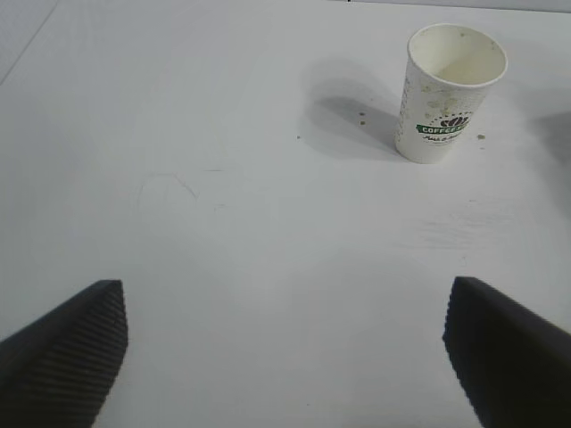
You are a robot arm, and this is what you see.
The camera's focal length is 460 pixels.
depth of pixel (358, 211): 44.0 cm
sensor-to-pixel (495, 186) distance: 45.8 cm
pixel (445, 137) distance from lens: 43.4 cm
